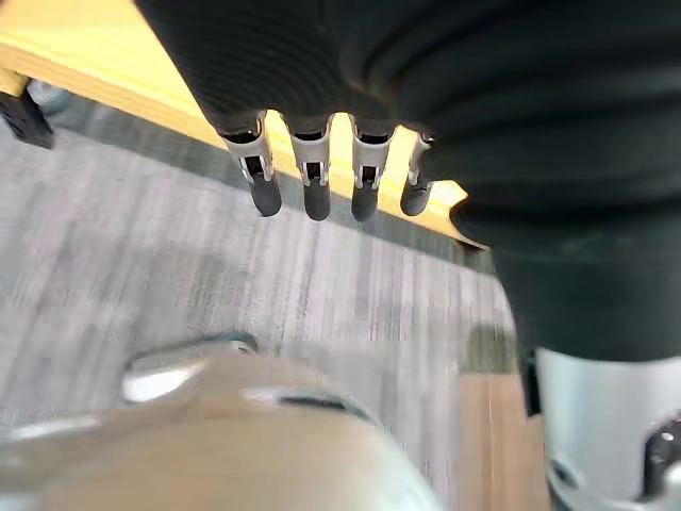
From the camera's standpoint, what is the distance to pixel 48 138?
1.612 ft

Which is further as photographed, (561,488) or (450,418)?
(450,418)

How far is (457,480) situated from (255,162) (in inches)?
27.87

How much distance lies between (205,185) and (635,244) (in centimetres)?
61.9

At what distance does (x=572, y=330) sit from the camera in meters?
0.054

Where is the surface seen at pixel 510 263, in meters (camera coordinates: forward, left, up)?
(0.060, -0.030, 0.000)

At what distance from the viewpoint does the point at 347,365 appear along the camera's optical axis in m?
0.597

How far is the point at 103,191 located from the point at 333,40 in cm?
59.1

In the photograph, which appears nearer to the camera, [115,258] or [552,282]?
[552,282]

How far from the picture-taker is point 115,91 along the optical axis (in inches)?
14.68

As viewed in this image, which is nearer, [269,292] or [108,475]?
[108,475]

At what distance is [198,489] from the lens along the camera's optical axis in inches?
5.52

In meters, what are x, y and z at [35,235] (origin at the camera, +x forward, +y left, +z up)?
(0.456, 0.447, 0.042)

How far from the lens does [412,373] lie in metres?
0.654

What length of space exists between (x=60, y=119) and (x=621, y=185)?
0.714 m

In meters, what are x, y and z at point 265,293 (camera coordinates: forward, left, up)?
(0.568, 0.148, -0.050)

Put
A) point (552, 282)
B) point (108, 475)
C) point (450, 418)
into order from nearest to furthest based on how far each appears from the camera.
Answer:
1. point (552, 282)
2. point (108, 475)
3. point (450, 418)

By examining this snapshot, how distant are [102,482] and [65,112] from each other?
61.1 cm

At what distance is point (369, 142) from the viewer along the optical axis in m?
0.119

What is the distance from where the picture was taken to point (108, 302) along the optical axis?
1.547ft

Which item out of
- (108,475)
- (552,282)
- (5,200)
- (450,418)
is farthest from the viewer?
(450,418)

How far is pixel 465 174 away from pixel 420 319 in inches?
26.04

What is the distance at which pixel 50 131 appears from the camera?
495 millimetres
